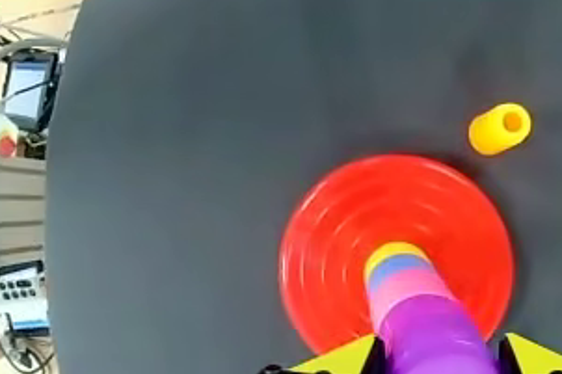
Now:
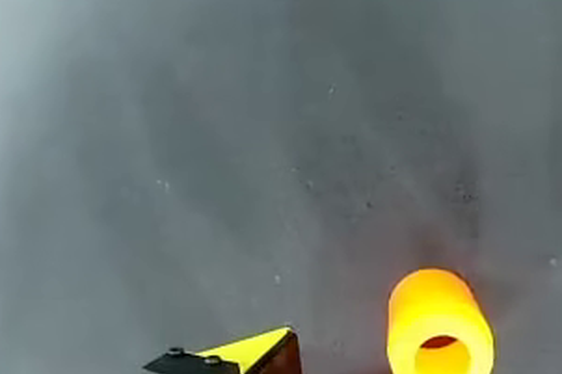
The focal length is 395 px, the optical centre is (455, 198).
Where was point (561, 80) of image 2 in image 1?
out of view
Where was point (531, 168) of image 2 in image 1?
[554, 95]
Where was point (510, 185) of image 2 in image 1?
[543, 97]
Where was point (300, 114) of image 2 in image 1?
[464, 29]
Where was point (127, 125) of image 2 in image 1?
out of view
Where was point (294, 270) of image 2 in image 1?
[436, 92]
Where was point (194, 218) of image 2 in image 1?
[390, 49]
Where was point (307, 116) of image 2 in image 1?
[467, 31]
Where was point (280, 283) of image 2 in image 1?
[426, 95]
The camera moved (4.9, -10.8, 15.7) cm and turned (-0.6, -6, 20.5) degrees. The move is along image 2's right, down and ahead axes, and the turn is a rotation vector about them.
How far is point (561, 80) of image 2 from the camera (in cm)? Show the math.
In image 1: out of view, so can't triangulate
Estimated depth ≈ 15.4 cm
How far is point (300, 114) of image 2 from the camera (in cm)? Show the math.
In image 1: (464, 29)
Lens distortion: too large to triangulate
Estimated depth ≈ 14.4 cm
